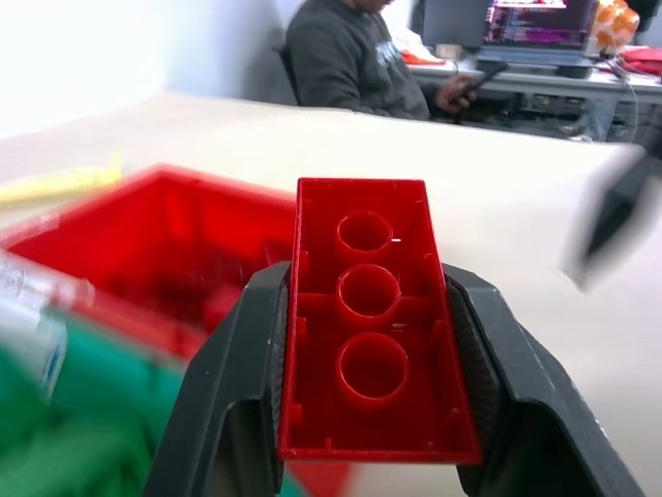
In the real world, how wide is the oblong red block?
3 centimeters

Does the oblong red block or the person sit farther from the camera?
the person

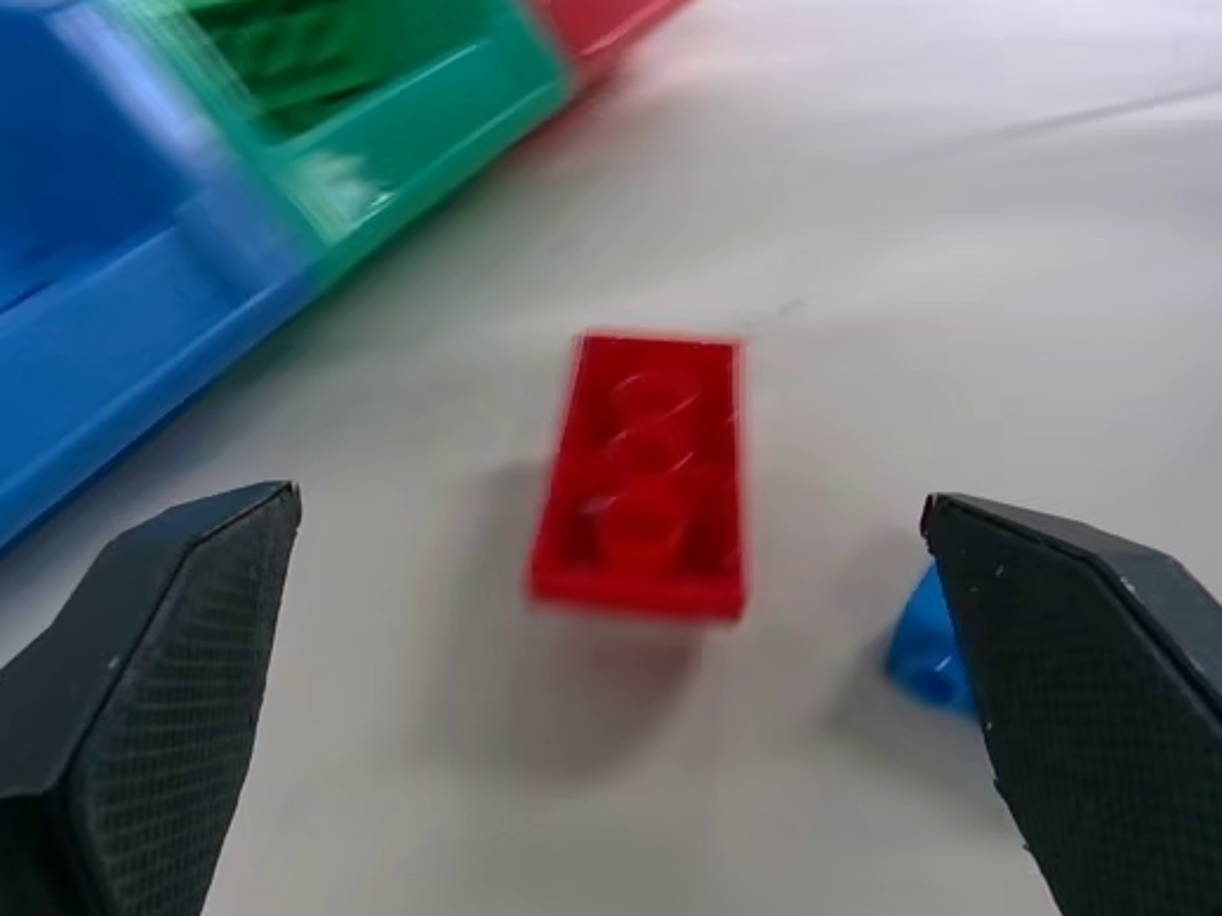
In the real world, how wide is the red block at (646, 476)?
3 centimeters

